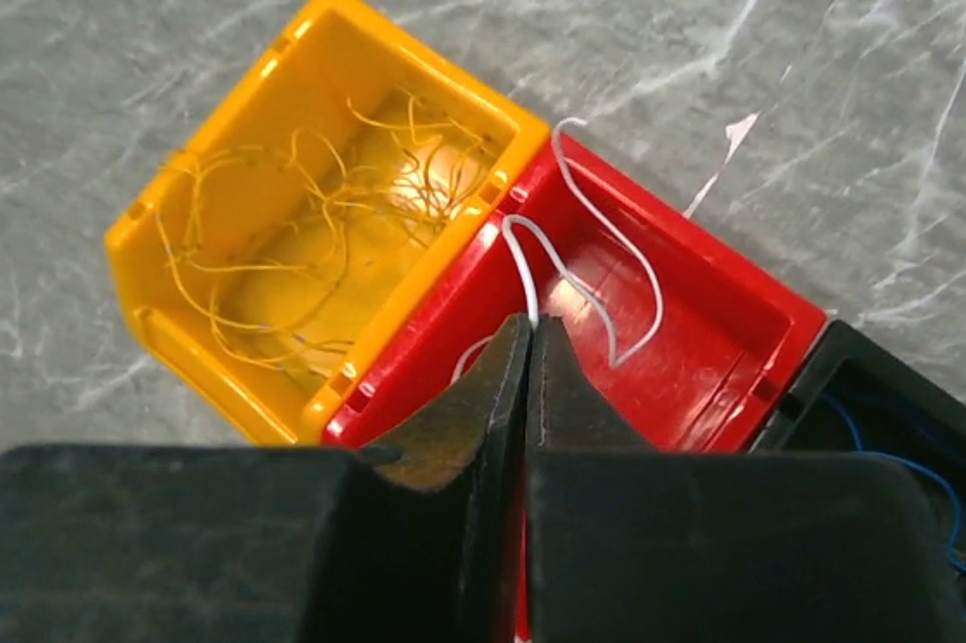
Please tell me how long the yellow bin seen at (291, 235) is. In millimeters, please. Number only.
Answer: 179
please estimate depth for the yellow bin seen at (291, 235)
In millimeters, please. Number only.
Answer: 340
